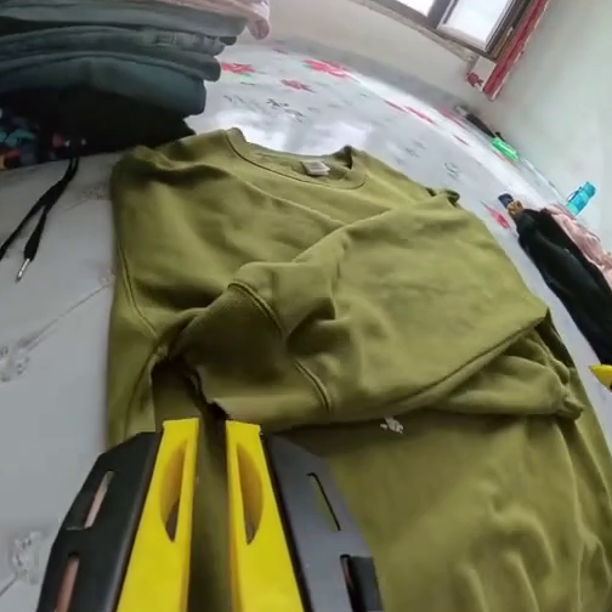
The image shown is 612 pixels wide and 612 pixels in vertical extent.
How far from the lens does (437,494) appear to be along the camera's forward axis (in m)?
0.247

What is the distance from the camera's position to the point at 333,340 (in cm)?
27.3

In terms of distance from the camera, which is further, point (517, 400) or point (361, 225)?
point (361, 225)

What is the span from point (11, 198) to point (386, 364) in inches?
18.19

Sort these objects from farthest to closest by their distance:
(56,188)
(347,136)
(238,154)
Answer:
(347,136) > (238,154) > (56,188)

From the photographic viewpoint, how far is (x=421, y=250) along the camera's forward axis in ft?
1.495

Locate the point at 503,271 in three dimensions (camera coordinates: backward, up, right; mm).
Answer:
(-506, 71, 303)

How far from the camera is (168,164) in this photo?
39.4 centimetres

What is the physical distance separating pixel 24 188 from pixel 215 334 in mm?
349

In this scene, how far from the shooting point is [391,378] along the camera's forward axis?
280mm

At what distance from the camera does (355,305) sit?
1.091ft

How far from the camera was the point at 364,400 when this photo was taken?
0.846 ft

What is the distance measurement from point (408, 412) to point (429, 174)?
2.297 feet

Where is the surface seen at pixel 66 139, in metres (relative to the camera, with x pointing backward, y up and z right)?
(-0.388, 0.263, -0.303)

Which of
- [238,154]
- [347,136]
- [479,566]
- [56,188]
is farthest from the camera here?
[347,136]

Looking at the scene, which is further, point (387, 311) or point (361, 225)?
point (361, 225)

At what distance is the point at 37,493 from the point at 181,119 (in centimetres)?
51.4

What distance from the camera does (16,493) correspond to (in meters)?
0.143

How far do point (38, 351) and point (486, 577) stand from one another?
434 millimetres

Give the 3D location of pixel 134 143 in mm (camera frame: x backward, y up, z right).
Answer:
(-448, 254, -227)

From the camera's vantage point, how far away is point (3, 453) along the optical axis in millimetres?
155

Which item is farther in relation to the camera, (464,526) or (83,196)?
(83,196)

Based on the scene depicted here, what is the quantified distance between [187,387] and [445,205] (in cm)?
51.1
